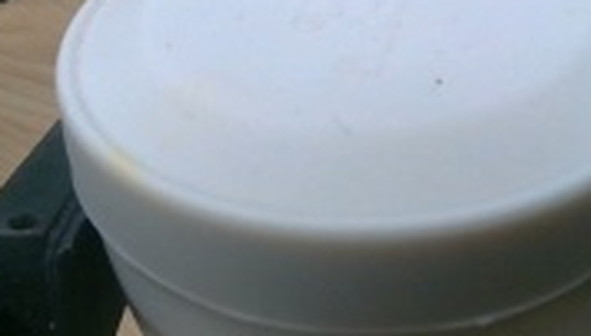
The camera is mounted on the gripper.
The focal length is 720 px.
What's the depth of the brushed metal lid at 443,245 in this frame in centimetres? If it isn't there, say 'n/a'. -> n/a
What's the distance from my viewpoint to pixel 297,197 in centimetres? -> Approximately 5 centimeters
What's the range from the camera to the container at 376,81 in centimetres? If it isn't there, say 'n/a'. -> Approximately 6 centimeters
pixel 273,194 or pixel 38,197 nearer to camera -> Pixel 273,194
